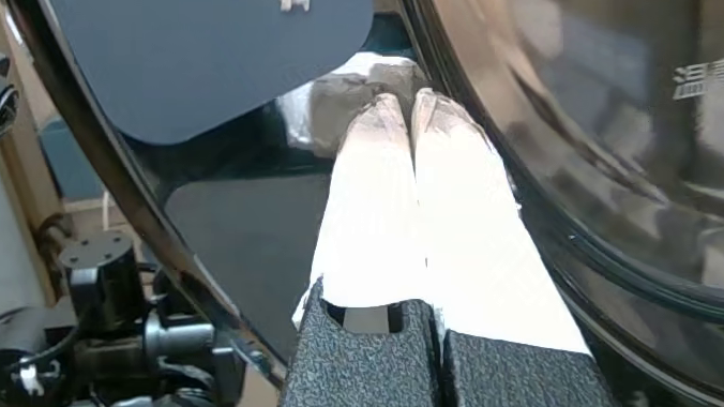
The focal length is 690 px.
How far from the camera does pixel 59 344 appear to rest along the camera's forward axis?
1.884ft

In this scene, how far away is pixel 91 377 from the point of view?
1.900 ft

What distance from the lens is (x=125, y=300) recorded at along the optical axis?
56.5 cm

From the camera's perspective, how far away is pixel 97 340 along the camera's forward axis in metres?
0.570

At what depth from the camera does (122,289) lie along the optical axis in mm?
562
